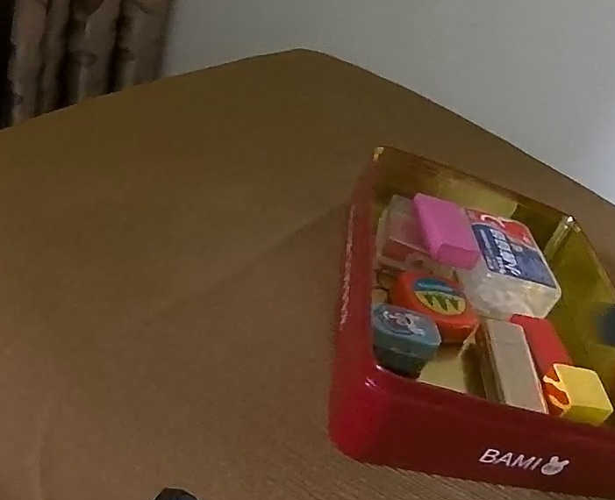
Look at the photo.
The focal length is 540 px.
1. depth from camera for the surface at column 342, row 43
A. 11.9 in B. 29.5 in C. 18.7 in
B. 29.5 in
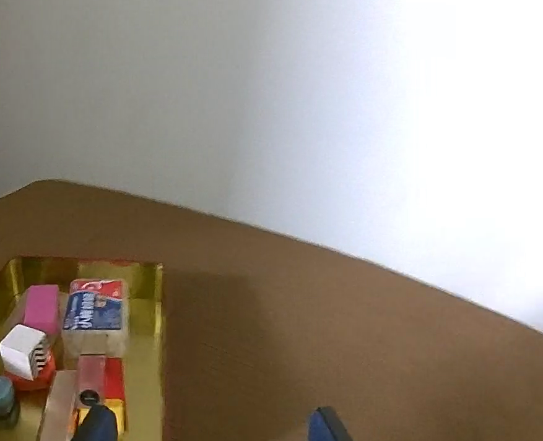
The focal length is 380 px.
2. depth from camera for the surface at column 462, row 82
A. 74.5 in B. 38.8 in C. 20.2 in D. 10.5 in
C. 20.2 in
